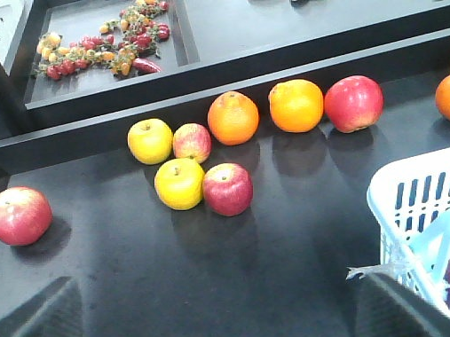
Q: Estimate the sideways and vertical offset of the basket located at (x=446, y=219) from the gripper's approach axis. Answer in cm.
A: 19.0 centimetres right and 8.1 centimetres down
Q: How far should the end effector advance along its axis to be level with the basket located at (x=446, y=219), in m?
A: 0.228 metres
